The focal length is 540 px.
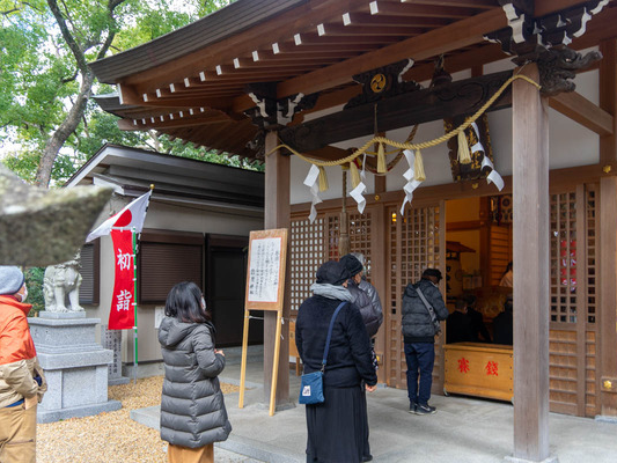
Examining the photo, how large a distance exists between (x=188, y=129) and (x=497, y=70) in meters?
5.34

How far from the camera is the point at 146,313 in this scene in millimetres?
9570

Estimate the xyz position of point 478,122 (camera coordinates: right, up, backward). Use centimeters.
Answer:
(216, 139, -675)

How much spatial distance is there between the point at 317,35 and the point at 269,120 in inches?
76.3

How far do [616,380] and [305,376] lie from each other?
12.3ft

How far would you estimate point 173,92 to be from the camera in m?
6.41

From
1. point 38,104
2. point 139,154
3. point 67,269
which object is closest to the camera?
point 67,269

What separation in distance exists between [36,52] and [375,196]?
1452 cm

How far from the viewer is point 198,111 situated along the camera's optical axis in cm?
749

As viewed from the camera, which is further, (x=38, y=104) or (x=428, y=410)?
(x=38, y=104)

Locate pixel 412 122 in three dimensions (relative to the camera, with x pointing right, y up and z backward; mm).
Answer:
(1086, 1140, -5567)

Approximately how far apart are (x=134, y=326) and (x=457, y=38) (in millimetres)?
6537

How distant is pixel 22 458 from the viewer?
12.2 feet

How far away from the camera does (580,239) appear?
6.15m

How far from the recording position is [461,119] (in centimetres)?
684

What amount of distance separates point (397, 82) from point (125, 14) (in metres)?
15.5

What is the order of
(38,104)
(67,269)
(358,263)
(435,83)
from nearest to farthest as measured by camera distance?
(358,263) → (435,83) → (67,269) → (38,104)

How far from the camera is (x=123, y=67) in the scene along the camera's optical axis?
20.2 ft

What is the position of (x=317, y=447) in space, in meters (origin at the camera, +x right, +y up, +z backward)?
(0.07, -1.67, -4.16)

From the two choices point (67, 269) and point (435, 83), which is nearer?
point (435, 83)

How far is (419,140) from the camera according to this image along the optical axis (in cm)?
780

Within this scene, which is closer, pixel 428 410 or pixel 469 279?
pixel 428 410

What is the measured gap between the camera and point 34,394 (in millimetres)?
3782
